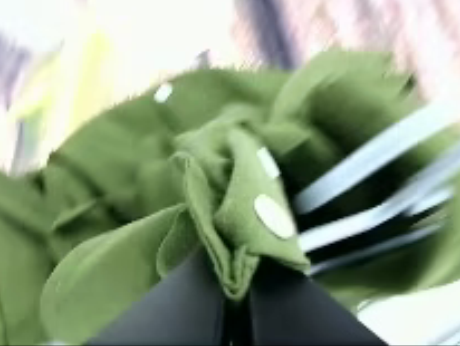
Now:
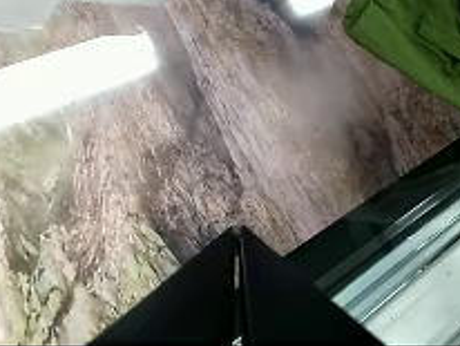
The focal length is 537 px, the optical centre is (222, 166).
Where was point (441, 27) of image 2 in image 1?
out of view
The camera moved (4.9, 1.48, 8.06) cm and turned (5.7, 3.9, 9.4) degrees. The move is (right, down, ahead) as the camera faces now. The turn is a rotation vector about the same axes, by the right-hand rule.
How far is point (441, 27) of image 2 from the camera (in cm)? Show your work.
In image 1: out of view, so can't triangulate
Depth by eye ≈ 74.5 cm
